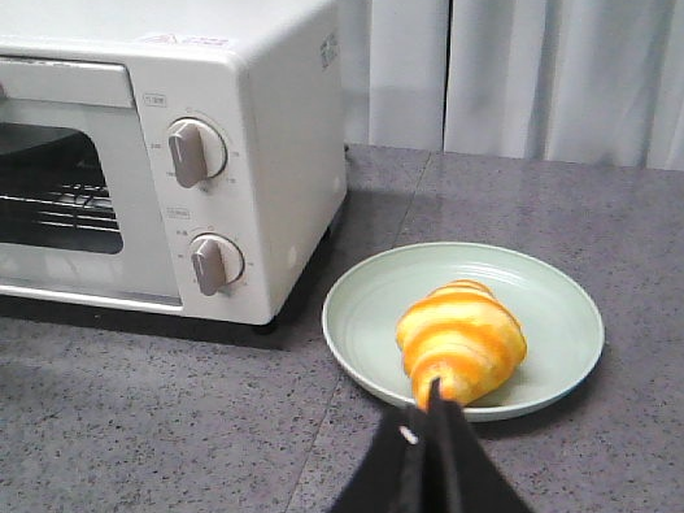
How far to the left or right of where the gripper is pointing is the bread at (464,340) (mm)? right 26 millimetres
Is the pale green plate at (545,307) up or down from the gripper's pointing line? down
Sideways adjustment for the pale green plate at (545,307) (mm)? right 96 millimetres
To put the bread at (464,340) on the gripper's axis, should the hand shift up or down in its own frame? down
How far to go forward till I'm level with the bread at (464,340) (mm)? 242 millimetres
